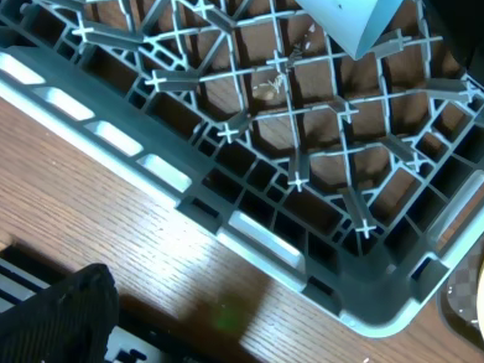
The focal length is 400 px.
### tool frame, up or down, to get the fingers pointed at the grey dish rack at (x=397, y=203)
Down

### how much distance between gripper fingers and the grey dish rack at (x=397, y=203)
Approximately 0.262 meters

